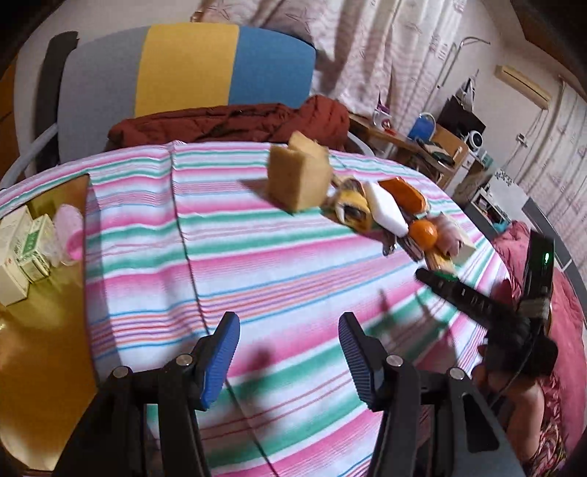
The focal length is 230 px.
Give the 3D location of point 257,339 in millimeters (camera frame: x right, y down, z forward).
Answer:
(-24, 66, 169)

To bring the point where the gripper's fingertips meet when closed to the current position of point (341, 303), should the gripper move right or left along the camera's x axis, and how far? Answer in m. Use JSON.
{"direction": "right", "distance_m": 0.053}

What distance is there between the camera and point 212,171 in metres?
0.311

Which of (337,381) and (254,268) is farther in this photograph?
(254,268)

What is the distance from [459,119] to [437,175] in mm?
838

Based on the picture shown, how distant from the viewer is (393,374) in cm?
6.8

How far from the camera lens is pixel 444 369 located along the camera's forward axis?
0.189m

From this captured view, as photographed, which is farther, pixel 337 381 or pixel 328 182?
pixel 328 182

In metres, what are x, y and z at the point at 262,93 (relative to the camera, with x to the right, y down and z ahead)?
(-0.110, -0.684, 0.757)

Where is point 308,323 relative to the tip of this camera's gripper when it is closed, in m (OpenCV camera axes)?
(0.018, 0.024, 0.061)

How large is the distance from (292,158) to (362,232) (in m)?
0.146

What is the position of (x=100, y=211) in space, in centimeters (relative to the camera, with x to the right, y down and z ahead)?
(-23.1, -5.6, 20.2)

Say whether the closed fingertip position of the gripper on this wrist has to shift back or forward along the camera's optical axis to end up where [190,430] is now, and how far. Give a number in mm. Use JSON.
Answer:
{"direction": "back", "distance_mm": 87}

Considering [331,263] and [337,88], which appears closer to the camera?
[331,263]

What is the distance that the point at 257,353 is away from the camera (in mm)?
161

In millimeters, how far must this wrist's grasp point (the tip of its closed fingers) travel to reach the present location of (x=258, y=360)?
56

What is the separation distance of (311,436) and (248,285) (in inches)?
5.50

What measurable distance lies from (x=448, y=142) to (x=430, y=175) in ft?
1.454

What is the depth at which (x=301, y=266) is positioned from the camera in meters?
0.235

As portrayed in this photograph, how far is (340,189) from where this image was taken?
309 millimetres

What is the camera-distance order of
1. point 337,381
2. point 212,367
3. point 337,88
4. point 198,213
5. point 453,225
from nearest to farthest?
point 212,367 → point 337,381 → point 198,213 → point 453,225 → point 337,88

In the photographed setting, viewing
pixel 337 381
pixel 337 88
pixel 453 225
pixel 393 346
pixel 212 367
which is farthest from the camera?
pixel 337 88

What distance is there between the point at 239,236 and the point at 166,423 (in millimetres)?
206

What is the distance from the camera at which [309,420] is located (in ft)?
0.436

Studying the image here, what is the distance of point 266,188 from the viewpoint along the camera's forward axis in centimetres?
31.9

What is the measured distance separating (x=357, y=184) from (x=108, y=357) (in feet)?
1.176

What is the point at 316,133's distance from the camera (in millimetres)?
485
